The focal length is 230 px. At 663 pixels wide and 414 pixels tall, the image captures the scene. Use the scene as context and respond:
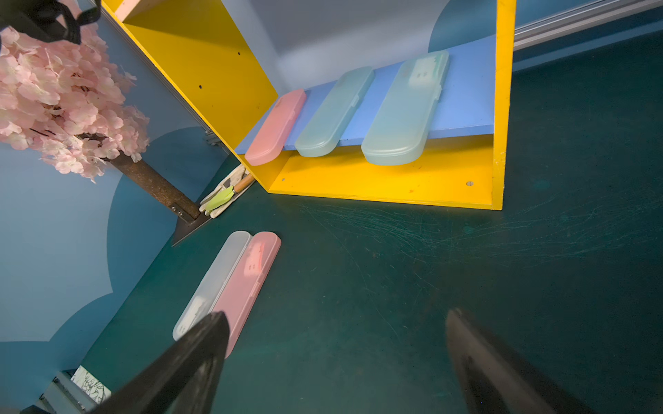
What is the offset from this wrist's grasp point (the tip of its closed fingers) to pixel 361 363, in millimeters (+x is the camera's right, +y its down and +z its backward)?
(36, 149, -199)

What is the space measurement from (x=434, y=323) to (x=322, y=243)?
222mm

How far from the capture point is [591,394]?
0.678 ft

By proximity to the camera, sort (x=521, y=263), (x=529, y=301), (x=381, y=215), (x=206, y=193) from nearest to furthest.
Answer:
(x=529, y=301) < (x=521, y=263) < (x=381, y=215) < (x=206, y=193)

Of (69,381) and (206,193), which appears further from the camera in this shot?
(206,193)

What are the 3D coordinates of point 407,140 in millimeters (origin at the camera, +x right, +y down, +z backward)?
(88, -58, -269)

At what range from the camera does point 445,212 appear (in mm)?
375

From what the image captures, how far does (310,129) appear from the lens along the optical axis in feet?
1.299

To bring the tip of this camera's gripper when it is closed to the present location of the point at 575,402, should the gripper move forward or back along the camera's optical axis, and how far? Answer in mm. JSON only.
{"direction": "back", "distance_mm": 38}

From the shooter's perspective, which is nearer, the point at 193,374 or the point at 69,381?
the point at 193,374

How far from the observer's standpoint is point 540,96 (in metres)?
0.438

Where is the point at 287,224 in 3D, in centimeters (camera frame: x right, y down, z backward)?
(-9.9, 6.3, -51.9)

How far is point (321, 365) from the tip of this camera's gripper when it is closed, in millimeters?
272

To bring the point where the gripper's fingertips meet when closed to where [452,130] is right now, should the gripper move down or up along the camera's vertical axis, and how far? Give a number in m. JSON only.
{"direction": "up", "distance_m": 0.122}

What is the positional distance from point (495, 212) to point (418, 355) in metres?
0.216

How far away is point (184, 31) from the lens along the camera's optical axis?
1.435ft

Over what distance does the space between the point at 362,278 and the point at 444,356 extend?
138 mm

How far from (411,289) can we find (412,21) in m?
0.503

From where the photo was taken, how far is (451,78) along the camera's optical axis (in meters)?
0.343

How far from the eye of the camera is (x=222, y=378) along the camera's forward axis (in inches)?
14.13

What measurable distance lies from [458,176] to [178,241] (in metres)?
0.740

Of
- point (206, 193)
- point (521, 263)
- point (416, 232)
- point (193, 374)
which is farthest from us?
point (206, 193)

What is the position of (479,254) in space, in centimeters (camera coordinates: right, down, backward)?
(20.0, 7.7, -31.5)

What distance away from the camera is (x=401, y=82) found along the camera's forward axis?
363 millimetres

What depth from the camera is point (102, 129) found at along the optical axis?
47.3 cm

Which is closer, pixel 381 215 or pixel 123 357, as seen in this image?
pixel 381 215

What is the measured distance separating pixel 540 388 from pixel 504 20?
237 mm
